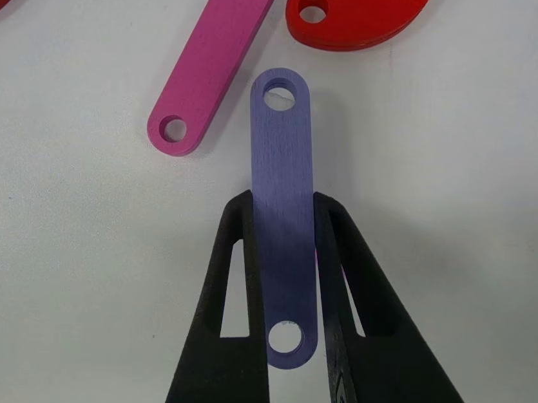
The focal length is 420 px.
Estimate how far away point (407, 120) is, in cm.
14.7
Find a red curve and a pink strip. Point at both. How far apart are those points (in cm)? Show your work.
Red curve: at (359, 18), depth ≈ 14.1 cm
Pink strip: at (207, 71), depth ≈ 13.9 cm
Gap in the image plane ≈ 5.5 cm
Depth gap = 14.1 − 13.9 = 0.2 cm
Total distance = √(gap in the image plane² + depth gap²) = √(5.5² + 0.2²) = 5.5 cm
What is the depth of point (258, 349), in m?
0.08
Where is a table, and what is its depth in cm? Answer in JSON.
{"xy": [5, 250], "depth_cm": 14.6}
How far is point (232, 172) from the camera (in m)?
0.15
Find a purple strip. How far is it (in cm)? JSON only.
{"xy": [281, 185], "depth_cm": 11.8}
